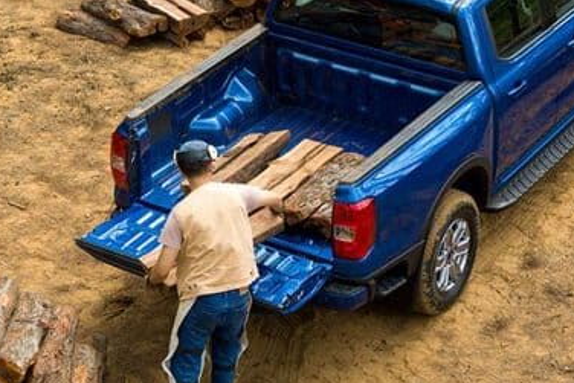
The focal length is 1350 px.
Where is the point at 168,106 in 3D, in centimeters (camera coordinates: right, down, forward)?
(-71, -52, 817)

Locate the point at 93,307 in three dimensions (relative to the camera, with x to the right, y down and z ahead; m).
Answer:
(-1.20, 0.72, 8.45)

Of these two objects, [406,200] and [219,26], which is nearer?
[406,200]

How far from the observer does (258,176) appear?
8.15 meters

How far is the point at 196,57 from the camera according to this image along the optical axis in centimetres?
1134

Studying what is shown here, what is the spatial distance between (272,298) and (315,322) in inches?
47.1

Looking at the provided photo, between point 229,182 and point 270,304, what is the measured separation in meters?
1.16

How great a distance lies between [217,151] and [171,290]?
0.92 metres

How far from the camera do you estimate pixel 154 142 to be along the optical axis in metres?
8.11

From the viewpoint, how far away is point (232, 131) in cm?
870

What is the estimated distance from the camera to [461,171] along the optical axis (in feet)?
26.5

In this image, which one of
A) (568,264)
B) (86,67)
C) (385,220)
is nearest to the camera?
(385,220)

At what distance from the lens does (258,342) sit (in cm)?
818

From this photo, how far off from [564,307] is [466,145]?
4.25 ft

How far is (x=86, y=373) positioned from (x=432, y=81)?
282 centimetres

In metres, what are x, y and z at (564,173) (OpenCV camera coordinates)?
(2.04, -0.13, 9.90)

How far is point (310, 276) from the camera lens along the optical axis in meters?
7.38

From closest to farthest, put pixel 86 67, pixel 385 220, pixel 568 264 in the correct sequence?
pixel 385 220 → pixel 568 264 → pixel 86 67

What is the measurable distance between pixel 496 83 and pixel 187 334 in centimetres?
267

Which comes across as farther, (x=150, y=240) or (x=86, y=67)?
(x=86, y=67)

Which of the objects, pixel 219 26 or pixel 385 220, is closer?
pixel 385 220

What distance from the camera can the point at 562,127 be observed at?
9436mm

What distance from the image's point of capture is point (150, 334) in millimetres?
8217
